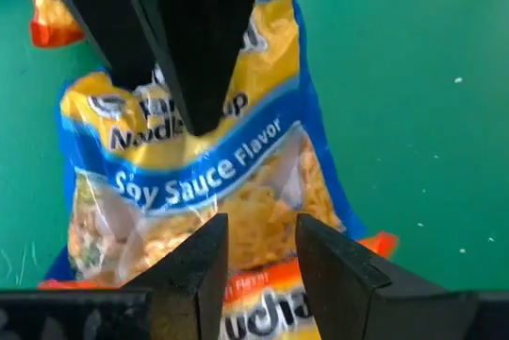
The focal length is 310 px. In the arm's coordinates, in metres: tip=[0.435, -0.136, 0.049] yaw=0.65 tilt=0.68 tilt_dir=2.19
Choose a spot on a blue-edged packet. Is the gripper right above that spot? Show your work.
Blue-edged packet: at (190, 179)
Where the gripper would land: (260, 231)
Offset right in the image ≈ -0.027 m
Offset up in the image ≈ 0.018 m
Image right, in the arm's axes = (cos(yaw), sin(yaw)) = (cos(0.65), sin(0.65)) = (0.796, 0.605)
Image up, in the arm's axes = (-sin(yaw), cos(yaw)) = (-0.605, 0.796)
Move = offset right × image right + offset up × image up = -0.027 × (0.796, 0.605) + 0.018 × (-0.605, 0.796) = (-0.032, -0.002) m
New position = tip + move = (0.435, -0.136) + (-0.032, -0.002) = (0.403, -0.138) m
Distance to move = √((-0.032)² + (-0.002)²) = 0.032 m
Lined up (within 0.02 m)? 0.032 ≥ 0.02, so no
